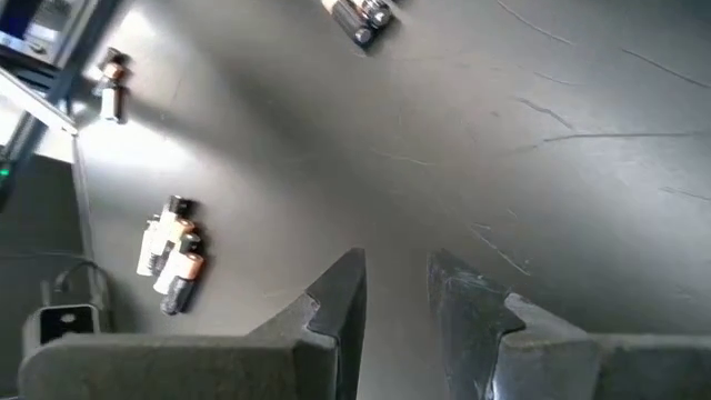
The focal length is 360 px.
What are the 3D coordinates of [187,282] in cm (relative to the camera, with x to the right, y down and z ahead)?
(-13.0, 6.1, 26.8)

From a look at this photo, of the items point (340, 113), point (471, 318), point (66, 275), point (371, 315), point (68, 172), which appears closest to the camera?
point (471, 318)

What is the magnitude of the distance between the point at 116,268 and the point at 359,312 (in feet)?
1.20

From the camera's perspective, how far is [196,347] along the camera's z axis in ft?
0.11

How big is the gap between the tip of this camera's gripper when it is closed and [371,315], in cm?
8.6

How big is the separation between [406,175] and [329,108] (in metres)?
0.08

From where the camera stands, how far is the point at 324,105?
0.772 ft

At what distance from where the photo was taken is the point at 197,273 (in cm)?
27.3

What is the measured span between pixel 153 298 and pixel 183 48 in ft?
0.82

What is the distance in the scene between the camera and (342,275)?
0.08 meters

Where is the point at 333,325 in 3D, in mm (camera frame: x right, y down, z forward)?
(-5, 21, 61)

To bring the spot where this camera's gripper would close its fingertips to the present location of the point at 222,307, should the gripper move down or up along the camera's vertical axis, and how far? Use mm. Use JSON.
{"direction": "down", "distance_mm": 56}

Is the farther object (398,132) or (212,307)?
(212,307)

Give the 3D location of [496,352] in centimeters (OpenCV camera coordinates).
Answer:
(2.3, 2.6, 6.0)

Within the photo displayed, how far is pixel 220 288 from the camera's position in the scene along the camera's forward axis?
0.845ft

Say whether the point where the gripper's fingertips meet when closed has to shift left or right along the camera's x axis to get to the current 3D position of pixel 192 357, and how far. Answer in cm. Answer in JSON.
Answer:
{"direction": "left", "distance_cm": 2.7}

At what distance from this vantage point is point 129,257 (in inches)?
13.52

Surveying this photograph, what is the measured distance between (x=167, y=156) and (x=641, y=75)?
358 mm

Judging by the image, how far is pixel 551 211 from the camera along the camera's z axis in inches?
5.84

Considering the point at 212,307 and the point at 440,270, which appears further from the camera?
the point at 212,307

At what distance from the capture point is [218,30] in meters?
0.34

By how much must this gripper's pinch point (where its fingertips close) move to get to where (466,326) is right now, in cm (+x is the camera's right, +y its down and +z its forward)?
(1.1, 0.7, -3.6)

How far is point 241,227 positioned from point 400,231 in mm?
129

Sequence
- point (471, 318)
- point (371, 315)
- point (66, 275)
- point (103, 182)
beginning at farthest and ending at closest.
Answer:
1. point (103, 182)
2. point (66, 275)
3. point (371, 315)
4. point (471, 318)

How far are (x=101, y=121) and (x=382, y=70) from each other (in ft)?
1.39

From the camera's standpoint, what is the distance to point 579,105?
151 millimetres

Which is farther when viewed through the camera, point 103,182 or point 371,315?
point 103,182
